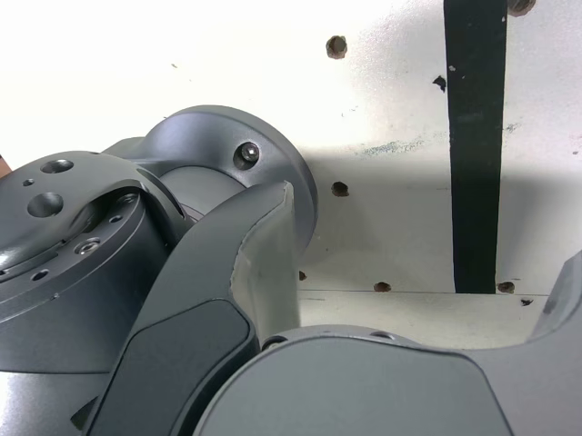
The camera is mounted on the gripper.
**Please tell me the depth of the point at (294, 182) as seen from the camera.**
Estimated at 0.172 metres.

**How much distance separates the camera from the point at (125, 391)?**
The camera is 0.061 metres from the point at (125, 391).

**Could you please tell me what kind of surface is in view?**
A scuffed white board with holes.

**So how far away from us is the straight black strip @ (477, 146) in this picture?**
About 0.151 metres from the camera.

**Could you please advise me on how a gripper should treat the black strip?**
It looks flat against the surface, so it is best left in place rather than grasped.

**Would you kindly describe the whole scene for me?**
Dark grey robot parts with rounded edges and screw holes fill the left and bottom of the view. Beyond them is a pale, worn surface dotted with small holes, with a straight black strip running along it on the right. No loose objects are plainly visible on the surface.

